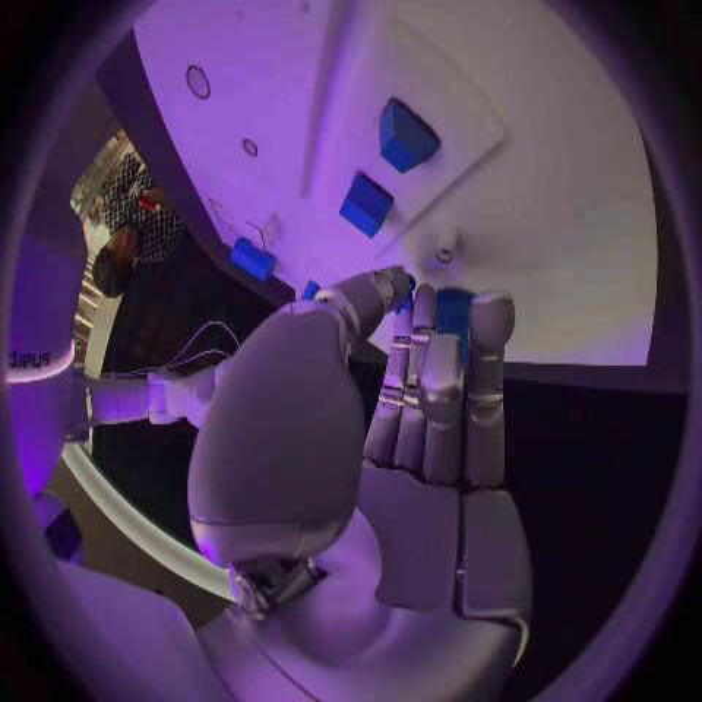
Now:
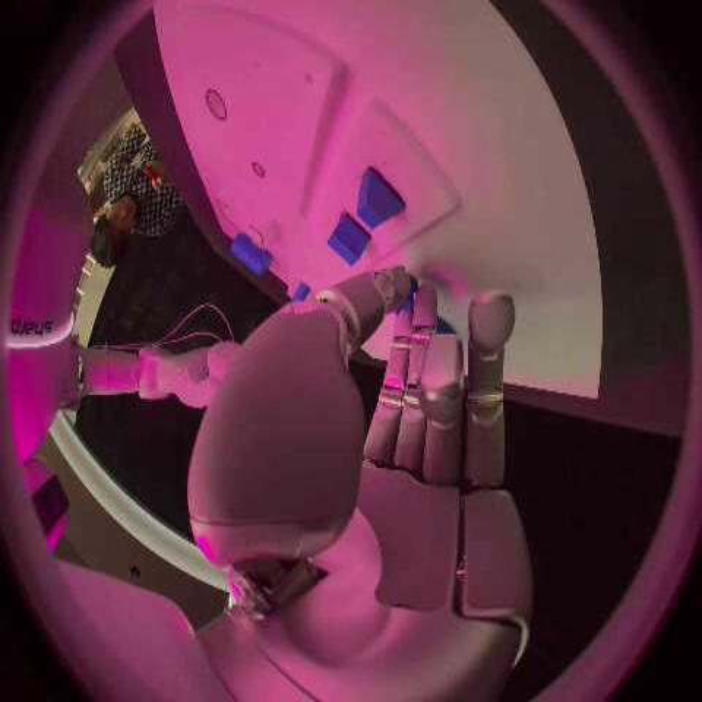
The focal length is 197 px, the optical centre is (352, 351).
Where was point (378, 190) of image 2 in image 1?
[405, 125]
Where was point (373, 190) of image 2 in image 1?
[400, 125]
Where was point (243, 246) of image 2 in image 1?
[243, 251]
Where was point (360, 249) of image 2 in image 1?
[382, 215]
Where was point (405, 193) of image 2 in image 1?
[439, 126]
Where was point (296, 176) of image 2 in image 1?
[295, 141]
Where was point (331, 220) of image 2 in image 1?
[341, 189]
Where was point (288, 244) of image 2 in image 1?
[292, 239]
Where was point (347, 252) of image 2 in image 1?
[366, 219]
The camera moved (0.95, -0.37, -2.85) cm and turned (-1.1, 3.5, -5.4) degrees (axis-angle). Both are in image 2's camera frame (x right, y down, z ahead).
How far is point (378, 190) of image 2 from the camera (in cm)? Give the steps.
In image 1: (405, 125)
Lens distortion: too large to triangulate
Depth by eye ~ 8.1 cm
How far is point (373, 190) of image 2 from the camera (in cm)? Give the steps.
In image 1: (400, 125)
Lens distortion: too large to triangulate
Depth by eye ~ 8.0 cm
